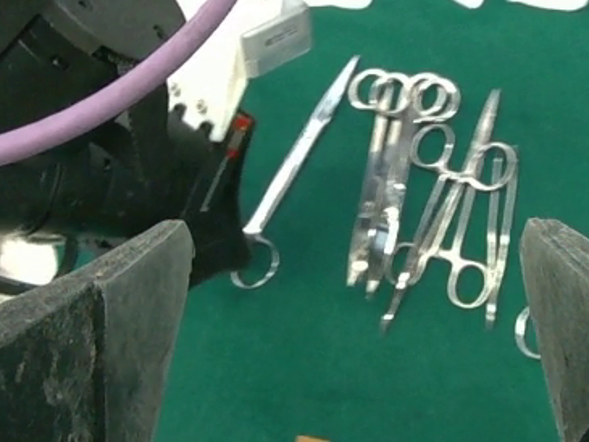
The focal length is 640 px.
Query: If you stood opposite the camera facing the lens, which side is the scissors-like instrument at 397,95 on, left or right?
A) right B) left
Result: B
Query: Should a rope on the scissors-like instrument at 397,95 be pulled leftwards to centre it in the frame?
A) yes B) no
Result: A
